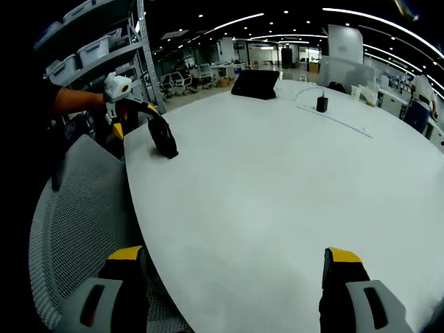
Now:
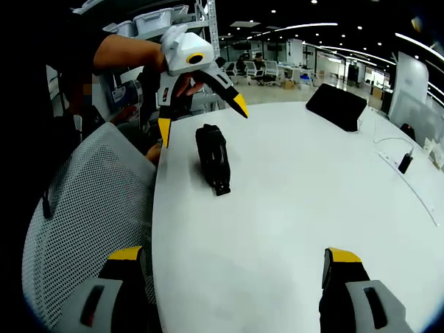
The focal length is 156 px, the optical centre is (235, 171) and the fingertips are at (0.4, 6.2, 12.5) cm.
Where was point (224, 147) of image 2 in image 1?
[168, 127]
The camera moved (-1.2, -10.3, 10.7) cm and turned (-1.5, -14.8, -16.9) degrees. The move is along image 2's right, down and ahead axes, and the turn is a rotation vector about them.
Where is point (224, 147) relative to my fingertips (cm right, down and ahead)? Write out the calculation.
Match in image 1: (168, 127)
Lens distortion: too large to triangulate
Depth by eye ≈ 24.8 cm
Right of the camera = (x − centre x) × depth / focal length = (224 − 235) × 24.8 / 156 = -1.7 cm
Down from the camera = (y − centre y) × depth / focal length = (147 − 171) × 24.8 / 156 = -3.8 cm
Offset = (right, down, depth) − fingertips = (-1.7, -3.8, 24.8) − (0.4, 6.2, 12.5) = (-2.1, -10.0, 12.3) cm
Between the fingers? no
